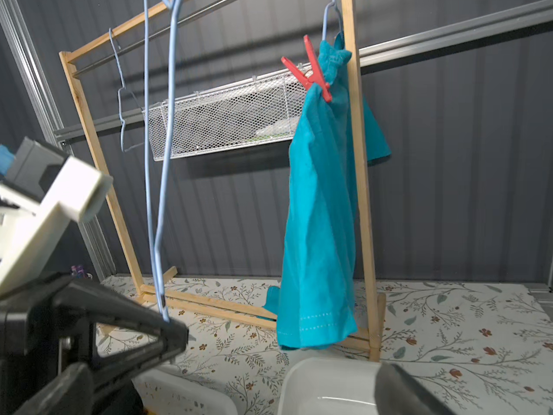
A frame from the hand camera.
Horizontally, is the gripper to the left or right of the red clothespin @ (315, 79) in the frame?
Left

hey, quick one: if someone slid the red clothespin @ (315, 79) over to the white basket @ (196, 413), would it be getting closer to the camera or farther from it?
Farther

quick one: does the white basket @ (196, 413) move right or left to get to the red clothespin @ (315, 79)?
Right

